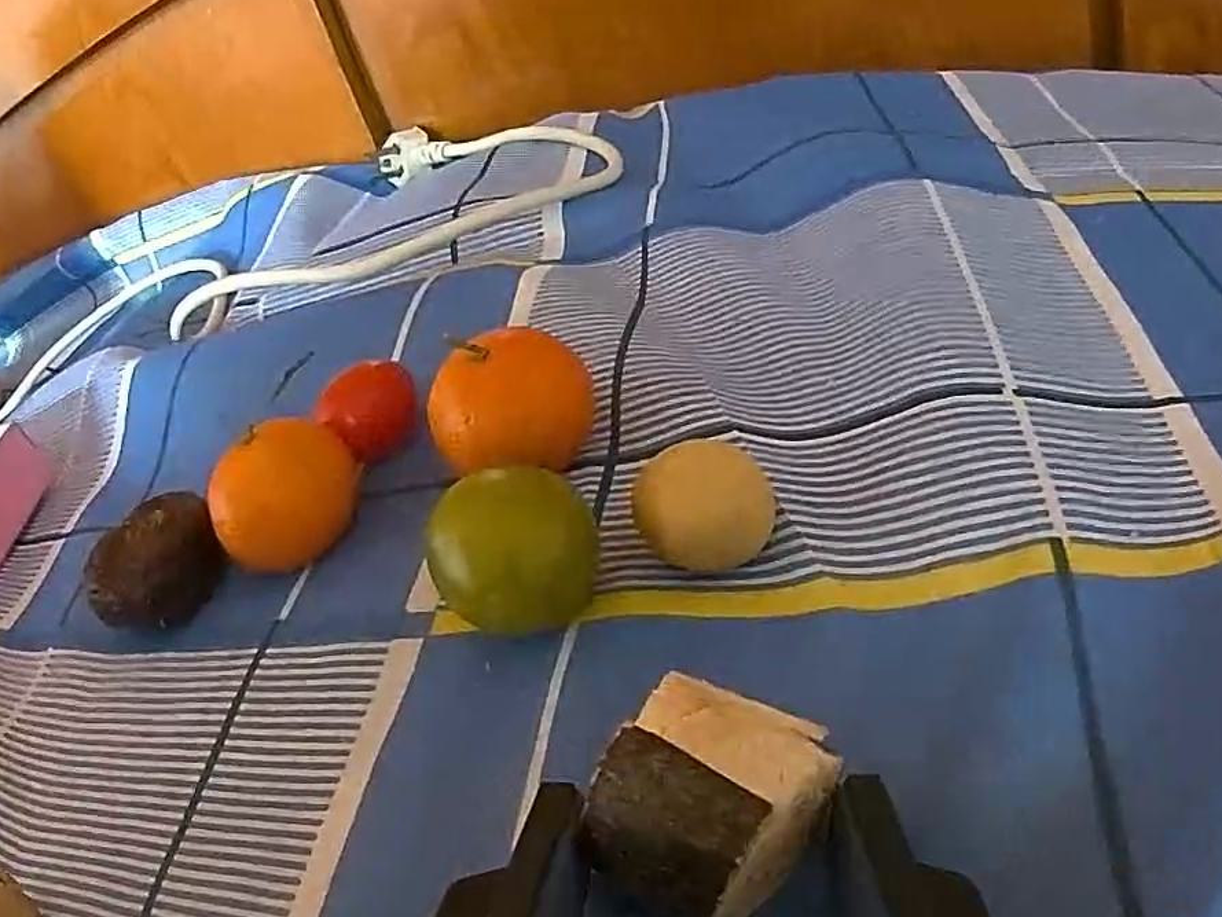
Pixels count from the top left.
Question: Do you know how wide the tan round fruit at (705, 509) is?
Answer: About 1.0in.

Question: Work out how far the green fruit at (514, 546) is from the camera's viewpoint.
Answer: About 5.8in.

